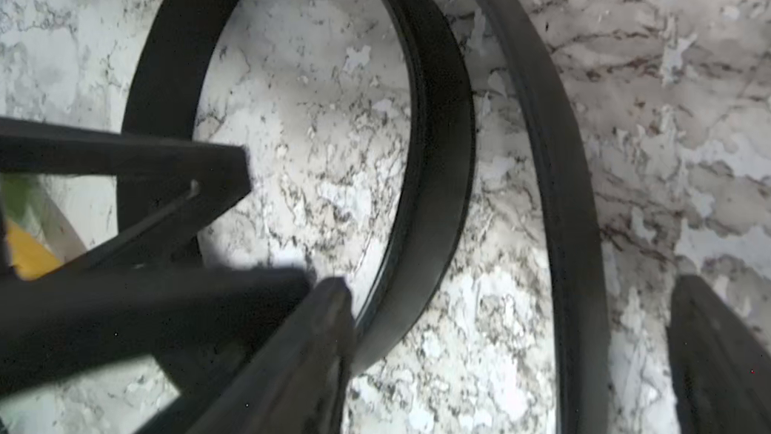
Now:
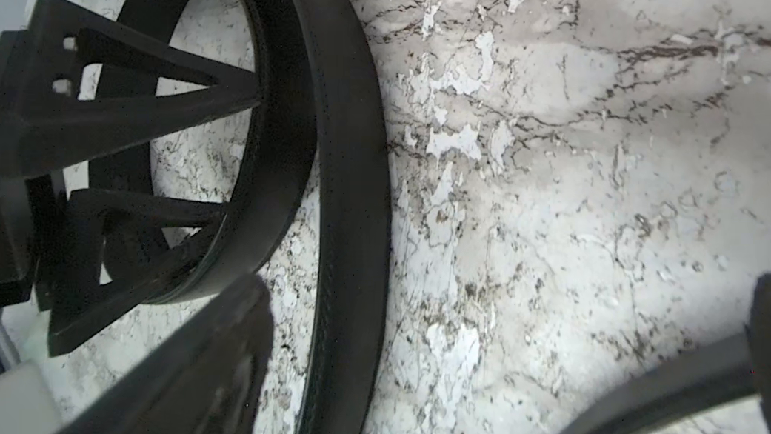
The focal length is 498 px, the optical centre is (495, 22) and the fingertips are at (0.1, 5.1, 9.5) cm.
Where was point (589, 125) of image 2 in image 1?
out of view
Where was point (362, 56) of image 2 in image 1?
[556, 98]
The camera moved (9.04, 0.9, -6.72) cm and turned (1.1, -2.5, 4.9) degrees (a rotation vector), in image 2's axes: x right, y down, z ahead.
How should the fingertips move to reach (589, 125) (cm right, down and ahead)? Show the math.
In image 1: out of view, so can't triangulate
Depth ≈ 16.8 cm
Right of the camera ≈ 3.2 cm
Down from the camera ≈ 3.3 cm
Offset = (right, down, depth) - fingertips = (3.2, 3.3, 16.8) - (0.1, 5.1, 9.5) = (3.1, -1.8, 7.3) cm
Between the fingers? no
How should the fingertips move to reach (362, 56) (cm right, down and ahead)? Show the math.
In image 1: (556, 98)
Lens distortion: small
Without the rotation = (556, 98) rotated by (-1.1, 2.5, -4.9) degrees = (585, 102)
Parallax in x = 585 - 362 = 223 px
Pixels from centre = 585 - 495 = 90 px
Depth = (focal length × move right - pixels from centre × move ahead) / parallax = (498 × 9.04 - 90 × (-6.72)) / 223 = (4501.92 - (-604.8)) / 223 = 5106.72 / 223 = 22.9 cm
Right of the camera = (x - centre x) × depth / focal length = (362 - 495) × 22.9 / 498 = -6.1 cm
Down from the camera = (y - centre y) × depth / focal length = (56 - 22) × 22.9 / 498 = 1.6 cm
Offset = (right, down, depth) - fingertips = (-6.1, 1.6, 22.9) - (0.1, 5.1, 9.5) = (-6.2, -3.5, 13.4) cm
Between the fingers? no
